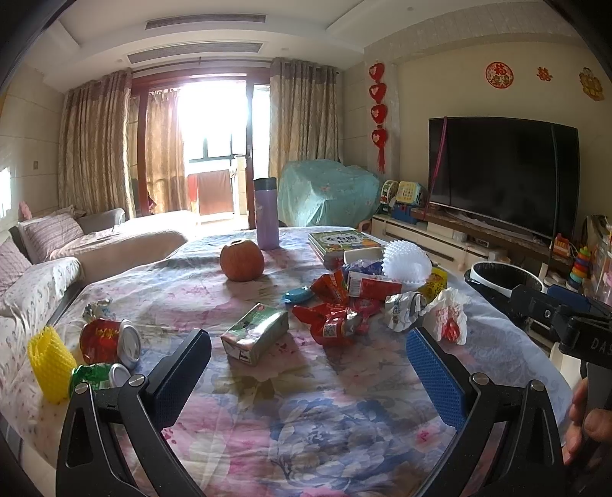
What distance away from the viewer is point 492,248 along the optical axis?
110.8 cm

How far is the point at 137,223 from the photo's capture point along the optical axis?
64.08 inches

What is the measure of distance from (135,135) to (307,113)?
1911mm

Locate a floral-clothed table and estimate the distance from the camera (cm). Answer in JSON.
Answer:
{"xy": [306, 421], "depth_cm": 18.5}

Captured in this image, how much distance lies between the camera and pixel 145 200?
2.013 meters

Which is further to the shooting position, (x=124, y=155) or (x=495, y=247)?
(x=124, y=155)

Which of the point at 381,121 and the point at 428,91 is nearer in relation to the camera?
the point at 428,91

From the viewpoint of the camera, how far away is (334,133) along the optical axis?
8.255 feet

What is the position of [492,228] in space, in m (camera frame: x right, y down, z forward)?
(1.157, -0.199, 1.101)

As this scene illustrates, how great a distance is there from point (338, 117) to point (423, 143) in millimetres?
1252

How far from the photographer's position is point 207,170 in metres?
3.132

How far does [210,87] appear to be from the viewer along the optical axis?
7.263 ft

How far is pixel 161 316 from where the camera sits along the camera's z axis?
328 millimetres

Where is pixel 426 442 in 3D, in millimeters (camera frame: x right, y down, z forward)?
(111, 166, 145)

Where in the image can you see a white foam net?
(407, 262)

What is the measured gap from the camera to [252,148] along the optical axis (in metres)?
2.336

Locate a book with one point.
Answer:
(342,242)

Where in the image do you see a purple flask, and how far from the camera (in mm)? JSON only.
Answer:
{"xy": [267, 214], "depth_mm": 631}

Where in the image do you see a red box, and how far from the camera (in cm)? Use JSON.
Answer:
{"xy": [373, 287], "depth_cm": 35.8}

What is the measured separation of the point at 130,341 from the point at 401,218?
187.0 cm

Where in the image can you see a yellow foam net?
(50, 363)

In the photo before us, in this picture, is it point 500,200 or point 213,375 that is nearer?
point 213,375

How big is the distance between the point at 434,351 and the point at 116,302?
1.659 feet
